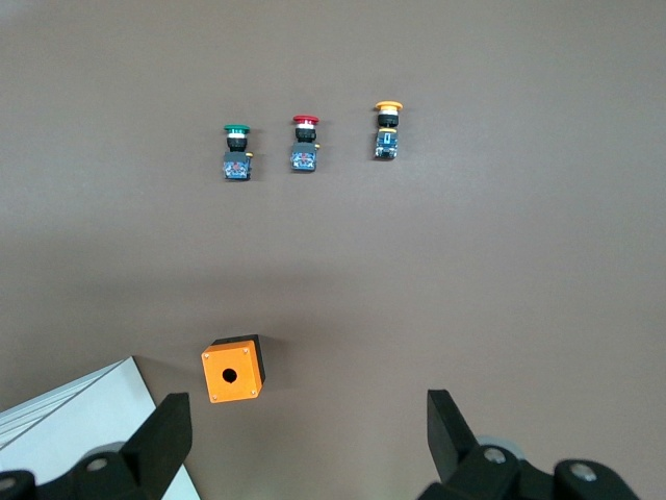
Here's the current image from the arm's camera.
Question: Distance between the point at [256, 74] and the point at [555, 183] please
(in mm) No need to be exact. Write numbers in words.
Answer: four hundred seventy-nine millimetres

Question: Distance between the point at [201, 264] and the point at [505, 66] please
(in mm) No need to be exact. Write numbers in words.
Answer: five hundred forty-nine millimetres

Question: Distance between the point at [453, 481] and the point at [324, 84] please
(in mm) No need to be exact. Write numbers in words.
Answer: five hundred ninety-one millimetres

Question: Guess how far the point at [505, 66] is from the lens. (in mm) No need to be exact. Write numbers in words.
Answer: five hundred eighty-nine millimetres

